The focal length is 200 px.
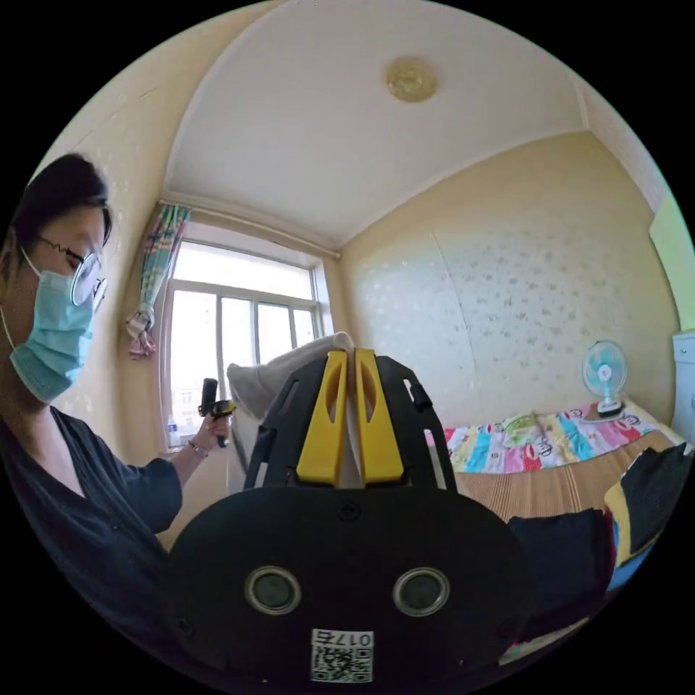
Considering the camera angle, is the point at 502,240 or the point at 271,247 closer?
the point at 502,240

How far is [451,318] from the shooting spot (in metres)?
1.697

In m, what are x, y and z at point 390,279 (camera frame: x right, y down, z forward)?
(0.501, -0.831, 2.165)

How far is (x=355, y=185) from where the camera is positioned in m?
1.778

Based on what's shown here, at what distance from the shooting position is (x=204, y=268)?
66.76 inches

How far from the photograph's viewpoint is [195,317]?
60.66 inches

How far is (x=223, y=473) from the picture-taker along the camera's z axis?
117.2cm

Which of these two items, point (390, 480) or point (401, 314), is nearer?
point (390, 480)

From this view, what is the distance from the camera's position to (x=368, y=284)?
7.829 feet

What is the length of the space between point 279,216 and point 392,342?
200.4 cm

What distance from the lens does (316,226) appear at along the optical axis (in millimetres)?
2342

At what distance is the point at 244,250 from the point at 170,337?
131.7 centimetres

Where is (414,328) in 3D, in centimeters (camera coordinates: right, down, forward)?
(68.8, -24.8, 196.3)

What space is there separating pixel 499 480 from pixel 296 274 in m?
2.836

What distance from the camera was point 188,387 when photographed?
4.450 ft

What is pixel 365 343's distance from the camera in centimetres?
239.6

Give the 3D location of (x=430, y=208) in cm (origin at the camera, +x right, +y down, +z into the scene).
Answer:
(91.3, -156.5, 175.4)

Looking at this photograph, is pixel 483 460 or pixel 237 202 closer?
pixel 483 460

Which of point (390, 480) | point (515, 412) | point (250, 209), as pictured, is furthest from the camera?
point (250, 209)

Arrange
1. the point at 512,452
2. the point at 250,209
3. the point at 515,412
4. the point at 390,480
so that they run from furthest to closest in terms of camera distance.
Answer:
1. the point at 250,209
2. the point at 515,412
3. the point at 512,452
4. the point at 390,480

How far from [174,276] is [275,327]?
1187 mm

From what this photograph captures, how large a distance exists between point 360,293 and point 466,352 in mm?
1456

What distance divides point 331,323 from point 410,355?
1.016m
